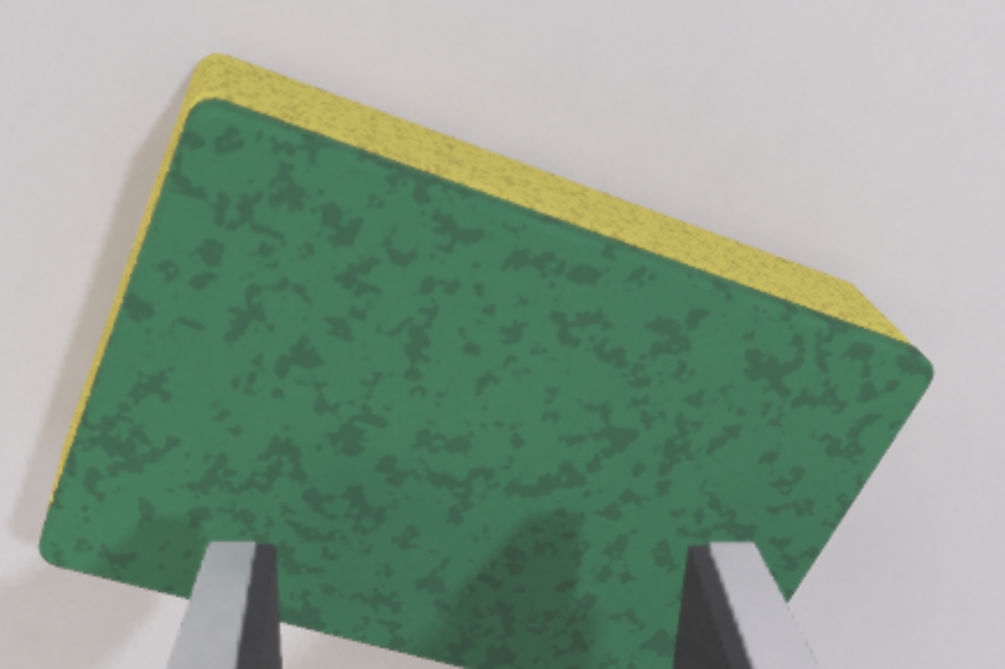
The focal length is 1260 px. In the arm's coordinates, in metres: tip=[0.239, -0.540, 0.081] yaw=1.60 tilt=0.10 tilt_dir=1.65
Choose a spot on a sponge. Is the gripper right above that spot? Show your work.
Sponge: at (459, 394)
Spot straight below the gripper: (444, 471)
Gap right in the picture ≈ 0.002 m
Gap up in the picture ≈ 0.013 m
Picture right, in the arm's axes = (cos(yaw), sin(yaw)) = (cos(1.60), sin(1.60)) = (-0.029, 1.000)
Picture up, in the arm's axes = (-sin(yaw), cos(yaw)) = (-1.000, -0.029)
Move = gap right × picture right + gap up × picture up = 0.002 × (-0.029, 1.000) + 0.013 × (-1.000, -0.029) = (-0.013, 0.002) m
Target = tip + move = (0.239, -0.540) + (-0.013, 0.002) = (0.226, -0.538) m
Length of the move = √((-0.013)² + 0.002²) = 0.013 m
Lined up (within 0.02 m)? 0.013 < 0.02, so yes
